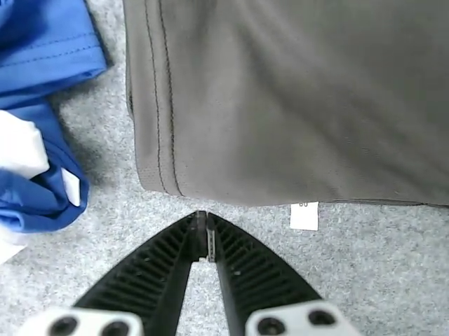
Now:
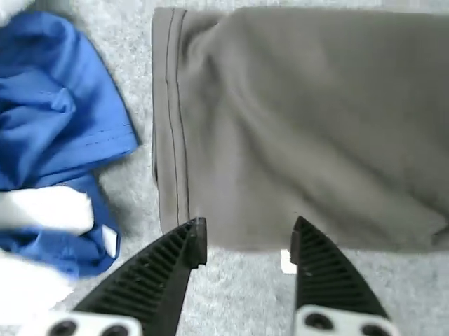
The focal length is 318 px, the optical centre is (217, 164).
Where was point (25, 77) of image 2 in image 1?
out of view
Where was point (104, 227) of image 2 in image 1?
[63, 170]
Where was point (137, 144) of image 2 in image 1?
[107, 64]
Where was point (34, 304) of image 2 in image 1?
out of view
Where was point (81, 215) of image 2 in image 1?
[28, 151]
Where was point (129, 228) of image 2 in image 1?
[101, 177]
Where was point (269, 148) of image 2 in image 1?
[279, 69]
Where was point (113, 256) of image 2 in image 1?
[77, 207]
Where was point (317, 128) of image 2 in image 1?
[343, 41]
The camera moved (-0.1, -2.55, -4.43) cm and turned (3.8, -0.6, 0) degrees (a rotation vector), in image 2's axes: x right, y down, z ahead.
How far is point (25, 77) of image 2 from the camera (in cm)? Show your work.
In image 1: out of view, so can't triangulate
Estimated depth ≈ 17.4 cm
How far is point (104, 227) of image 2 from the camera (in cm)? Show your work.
In image 1: (63, 170)
Lens distortion: small
With the camera's turn undone = (63, 170) rotated by (-3.8, 0.6, 0) degrees = (67, 191)
Shift in x = 67 - 104 = -37 px
Pixels from centre = 67 - 217 = -150 px
Depth = (focal length · move right - pixels from centre · move ahead) / shift = (318 · (-0.1) - (-150) · (-4.43)) / (-37) = (-31.8 - 664.5) / (-37) = -696.3 / (-37) = 18.8 cm
